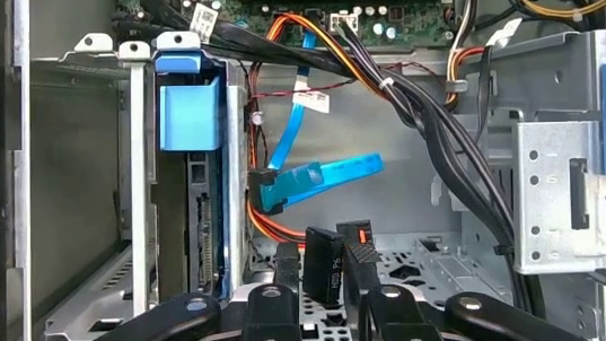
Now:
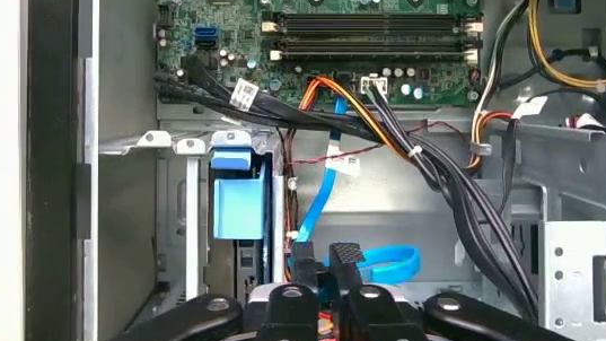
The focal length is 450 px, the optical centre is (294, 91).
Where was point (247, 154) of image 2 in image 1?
[197, 57]
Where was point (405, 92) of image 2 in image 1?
[378, 31]
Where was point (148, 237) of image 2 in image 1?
[109, 189]
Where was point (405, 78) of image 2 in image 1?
[377, 17]
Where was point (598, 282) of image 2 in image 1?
[576, 187]
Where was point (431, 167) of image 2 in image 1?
[404, 100]
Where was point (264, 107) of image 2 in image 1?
[226, 37]
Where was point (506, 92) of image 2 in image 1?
[482, 34]
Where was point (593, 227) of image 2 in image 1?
[569, 128]
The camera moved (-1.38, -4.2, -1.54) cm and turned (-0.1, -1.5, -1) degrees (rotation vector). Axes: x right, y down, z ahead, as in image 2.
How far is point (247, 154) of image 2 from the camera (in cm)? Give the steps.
In image 1: (197, 57)
Lens distortion: small
Without the rotation = (197, 57) rotated by (0.1, 1.5, 1) degrees = (210, 55)
Parallax in y = 55 - 154 = -99 px
Pixels from centre = 55 - 91 = -36 px
Depth = (focal length * move down - pixels from centre * move ahead) / parallax = (450 * (-4.2) - (-36) * (-1.54)) / (-99) = (-1890 - 55.44) / (-99) = -1945.44 / (-99) = 19.7 cm
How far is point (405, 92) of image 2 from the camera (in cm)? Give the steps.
In image 1: (378, 31)
Lens distortion: small
Without the rotation = (378, 31) rotated by (0.1, 1.5, 1) degrees = (391, 31)
Parallax in y = 31 - 92 = -61 px
Pixels from centre = 31 - 91 = -60 px
Depth = (focal length * move down - pixels from centre * move ahead) / parallax = (450 * (-4.2) - (-60) * (-1.54)) / (-61) = (-1890 - 92.4) / (-61) = -1982.4 / (-61) = 32.5 cm
